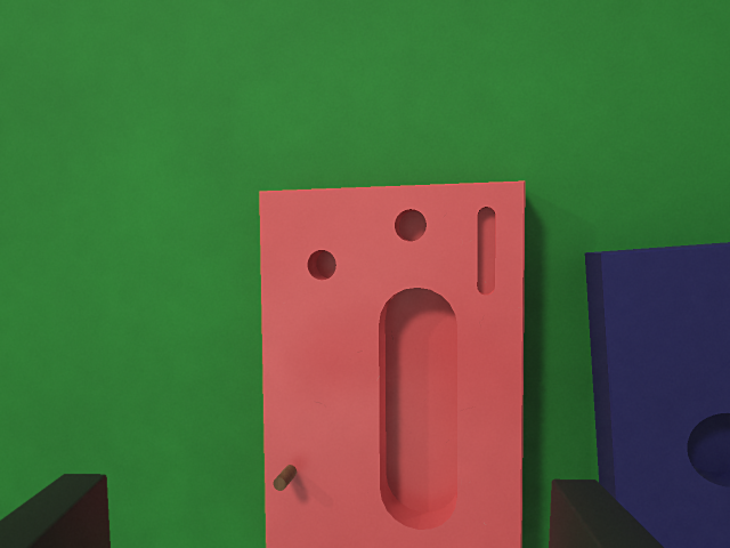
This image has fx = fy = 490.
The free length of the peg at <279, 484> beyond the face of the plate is 0.9cm.
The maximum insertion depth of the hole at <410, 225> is 0.9cm.
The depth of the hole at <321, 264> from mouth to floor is 0.9cm.
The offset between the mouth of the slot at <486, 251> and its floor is 0.4cm.
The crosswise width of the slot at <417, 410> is 2.5cm.
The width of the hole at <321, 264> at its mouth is 1.0cm.
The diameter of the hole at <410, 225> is 1.0cm.
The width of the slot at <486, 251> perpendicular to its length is 0.5cm.
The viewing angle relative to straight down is 14 deg.
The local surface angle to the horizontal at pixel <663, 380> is 0 deg.
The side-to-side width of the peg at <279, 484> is 0.4cm.
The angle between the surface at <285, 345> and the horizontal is 0 deg.
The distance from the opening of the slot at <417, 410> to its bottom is 1.1cm.
